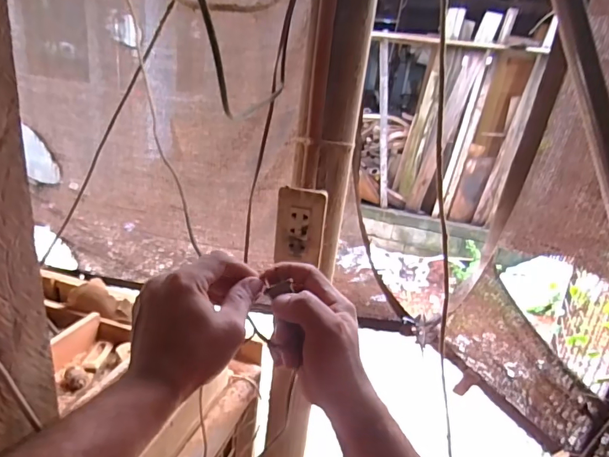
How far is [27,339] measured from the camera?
26.6 cm

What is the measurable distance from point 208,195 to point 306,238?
792 millimetres

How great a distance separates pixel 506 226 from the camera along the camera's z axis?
0.927 m

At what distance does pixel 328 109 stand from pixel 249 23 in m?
0.684

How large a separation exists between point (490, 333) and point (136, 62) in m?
1.185

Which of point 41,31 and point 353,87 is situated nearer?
point 353,87

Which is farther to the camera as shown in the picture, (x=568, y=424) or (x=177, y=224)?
(x=177, y=224)

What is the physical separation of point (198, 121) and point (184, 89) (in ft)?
0.309

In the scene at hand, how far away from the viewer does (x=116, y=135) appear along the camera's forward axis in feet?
4.518

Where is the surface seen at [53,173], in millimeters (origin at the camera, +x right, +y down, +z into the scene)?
(-858, -188, 1468)

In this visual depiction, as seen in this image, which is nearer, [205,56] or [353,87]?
[353,87]

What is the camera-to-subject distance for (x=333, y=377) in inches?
13.70

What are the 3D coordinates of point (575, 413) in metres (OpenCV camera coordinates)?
(0.545, 0.375, 0.873)

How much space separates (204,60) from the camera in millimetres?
1211

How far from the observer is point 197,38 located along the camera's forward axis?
1185 mm

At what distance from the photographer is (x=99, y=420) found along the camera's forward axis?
10.00 inches

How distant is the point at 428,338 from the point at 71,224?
123.6 cm

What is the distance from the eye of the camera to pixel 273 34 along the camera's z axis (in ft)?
3.663

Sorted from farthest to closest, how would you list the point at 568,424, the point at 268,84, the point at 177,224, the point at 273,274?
the point at 177,224 → the point at 268,84 → the point at 568,424 → the point at 273,274

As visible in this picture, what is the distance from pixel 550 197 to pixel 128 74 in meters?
1.140

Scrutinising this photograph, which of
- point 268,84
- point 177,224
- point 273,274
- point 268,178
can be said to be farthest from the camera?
point 177,224

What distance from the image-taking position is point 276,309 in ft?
1.211

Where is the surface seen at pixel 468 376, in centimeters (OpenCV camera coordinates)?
(40.7, 36.9, 107.4)
